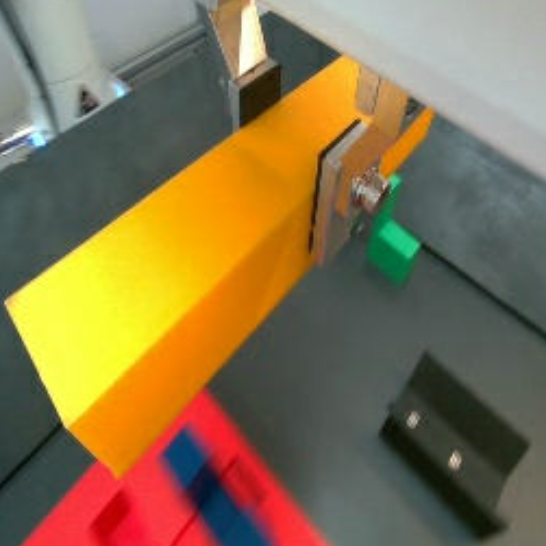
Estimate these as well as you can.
Q: Is the surface at (x=290, y=151) in excess of 0.08 m from the lens? Reply YES or NO.
A: YES
Q: Is the surface at (x=447, y=259) in excess of 1 m from the lens? Reply YES or NO.
A: NO
Q: Is the surface at (x=164, y=162) in excess of 0.2 m from the lens? Reply YES or NO.
A: YES
Q: Is the surface at (x=373, y=449) in excess of 0.2 m from the lens? Reply YES or NO.
A: YES
Q: Is the surface at (x=164, y=462) in excess of 0.11 m from the lens? Reply YES or NO.
A: YES
Q: Is the surface at (x=194, y=294) in excess of 0.2 m from the lens? Reply YES or NO.
A: NO
Q: What distance separates the surface at (x=290, y=138) from the camera (metres)?
A: 0.146 m
